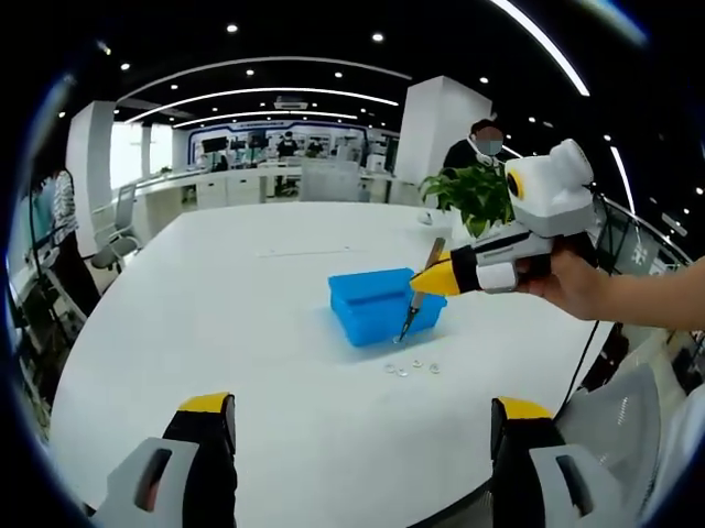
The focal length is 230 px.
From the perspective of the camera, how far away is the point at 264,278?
17.63 inches

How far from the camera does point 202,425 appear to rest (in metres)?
0.06

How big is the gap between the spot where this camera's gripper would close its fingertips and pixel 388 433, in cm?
14.9

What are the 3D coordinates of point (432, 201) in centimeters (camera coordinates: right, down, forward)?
(71.6, -86.2, 227.4)

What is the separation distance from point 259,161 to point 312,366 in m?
4.62

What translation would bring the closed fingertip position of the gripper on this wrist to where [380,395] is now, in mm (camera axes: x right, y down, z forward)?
(16, 78, 146)

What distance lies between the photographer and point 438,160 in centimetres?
239.6

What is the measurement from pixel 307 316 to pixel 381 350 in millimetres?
132

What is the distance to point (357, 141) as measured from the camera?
435.3cm

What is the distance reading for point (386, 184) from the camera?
3231mm

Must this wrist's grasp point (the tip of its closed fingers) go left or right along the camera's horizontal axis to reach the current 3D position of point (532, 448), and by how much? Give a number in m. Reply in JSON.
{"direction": "right", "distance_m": 0.056}

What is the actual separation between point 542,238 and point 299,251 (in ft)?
1.73

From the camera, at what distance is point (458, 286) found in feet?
0.61

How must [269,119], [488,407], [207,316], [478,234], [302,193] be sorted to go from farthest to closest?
[269,119], [302,193], [478,234], [207,316], [488,407]

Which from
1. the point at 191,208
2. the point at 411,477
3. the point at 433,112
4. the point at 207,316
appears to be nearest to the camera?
the point at 411,477

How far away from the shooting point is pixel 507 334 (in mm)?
382

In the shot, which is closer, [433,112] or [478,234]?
[478,234]

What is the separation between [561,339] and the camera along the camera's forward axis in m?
0.38

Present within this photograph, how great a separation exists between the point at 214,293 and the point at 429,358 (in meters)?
0.40

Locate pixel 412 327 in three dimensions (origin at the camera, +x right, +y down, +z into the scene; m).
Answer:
(0.076, 0.069, 0.359)

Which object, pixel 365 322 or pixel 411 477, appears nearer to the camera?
pixel 411 477

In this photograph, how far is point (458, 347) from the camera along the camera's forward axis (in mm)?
347

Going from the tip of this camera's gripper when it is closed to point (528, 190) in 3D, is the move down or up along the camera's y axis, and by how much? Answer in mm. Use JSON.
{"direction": "up", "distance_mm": 127}

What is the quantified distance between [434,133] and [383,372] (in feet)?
9.11

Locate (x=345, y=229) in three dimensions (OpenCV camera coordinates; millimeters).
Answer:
(-62, -179, 752)

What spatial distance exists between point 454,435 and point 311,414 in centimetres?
16.8
